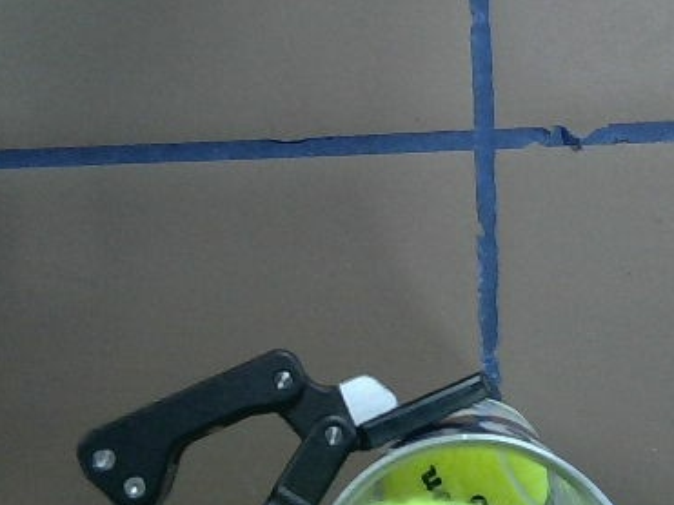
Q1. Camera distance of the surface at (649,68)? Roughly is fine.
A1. 16 inches

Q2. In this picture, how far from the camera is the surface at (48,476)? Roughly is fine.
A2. 17 inches

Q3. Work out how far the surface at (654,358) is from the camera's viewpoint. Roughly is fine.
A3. 15 inches

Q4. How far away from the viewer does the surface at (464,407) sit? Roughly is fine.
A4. 10 inches

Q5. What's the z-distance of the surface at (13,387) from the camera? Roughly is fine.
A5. 17 inches

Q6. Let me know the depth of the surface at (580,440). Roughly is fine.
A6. 15 inches

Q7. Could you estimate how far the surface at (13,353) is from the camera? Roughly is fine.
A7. 17 inches

